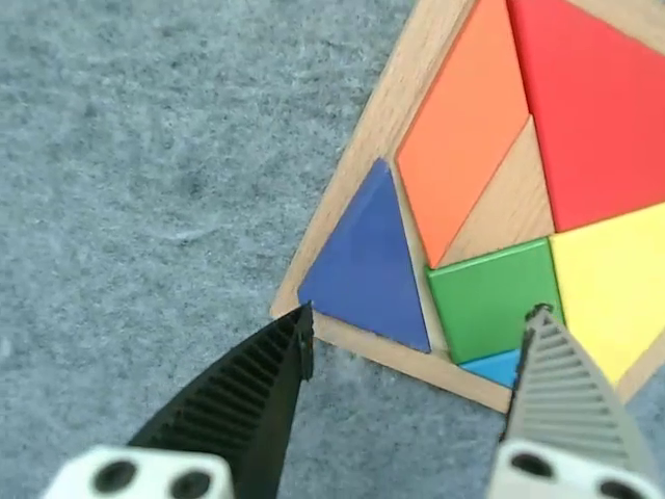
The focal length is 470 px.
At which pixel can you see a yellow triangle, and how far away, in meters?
(613, 292), 0.137 meters

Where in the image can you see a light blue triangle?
(494,366)

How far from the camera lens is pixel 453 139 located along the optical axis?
0.404 ft

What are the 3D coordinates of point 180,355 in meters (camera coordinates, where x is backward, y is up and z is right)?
(-0.163, -0.036, -0.052)

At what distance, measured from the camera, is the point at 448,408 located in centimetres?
16.8

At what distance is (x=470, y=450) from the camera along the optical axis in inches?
6.88

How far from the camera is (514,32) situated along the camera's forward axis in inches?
4.48

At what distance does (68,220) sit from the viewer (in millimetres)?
145

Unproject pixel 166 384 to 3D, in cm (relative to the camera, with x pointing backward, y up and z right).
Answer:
(-16.8, -4.8, -5.9)

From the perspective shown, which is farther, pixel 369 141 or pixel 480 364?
pixel 480 364

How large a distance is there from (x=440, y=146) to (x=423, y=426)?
0.103 meters

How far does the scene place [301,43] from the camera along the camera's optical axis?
0.123 m

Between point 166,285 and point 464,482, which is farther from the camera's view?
point 464,482

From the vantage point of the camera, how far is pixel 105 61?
12.6 cm

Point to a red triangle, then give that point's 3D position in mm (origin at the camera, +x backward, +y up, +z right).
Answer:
[592, 104], at (-118, 37, 66)

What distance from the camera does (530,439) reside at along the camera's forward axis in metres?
0.080

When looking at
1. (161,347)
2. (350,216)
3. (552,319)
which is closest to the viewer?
(552,319)

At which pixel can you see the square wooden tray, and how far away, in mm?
(364, 136), 127 mm

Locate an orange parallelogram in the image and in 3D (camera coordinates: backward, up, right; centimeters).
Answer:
(462, 136), at (-12.3, 3.0, 3.4)

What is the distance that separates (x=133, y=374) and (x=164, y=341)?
0.063 ft

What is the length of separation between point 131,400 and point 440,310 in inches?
4.55

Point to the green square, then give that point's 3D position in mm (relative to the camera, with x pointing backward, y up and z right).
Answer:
(488,296), at (-140, -14, 47)

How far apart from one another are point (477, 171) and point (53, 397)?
16.6 cm
